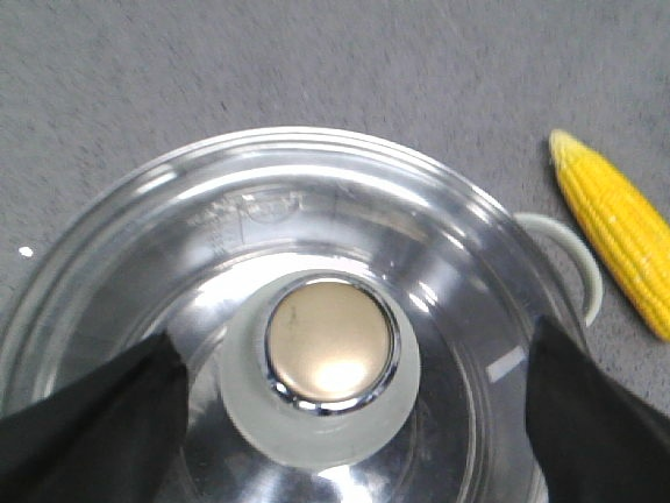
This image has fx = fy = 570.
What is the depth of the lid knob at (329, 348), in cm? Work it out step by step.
Actual span ≈ 3.9 cm
Opposite edges: (329, 278), (329, 402)
Span in pixels = 402 - 278 = 124 px
Distance = focal length × actual span / span in pixels = 570 × 3.9 / 124 = 17.9 cm
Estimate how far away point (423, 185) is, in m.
0.264
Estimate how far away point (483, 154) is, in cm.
45.9
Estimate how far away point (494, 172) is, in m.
0.453
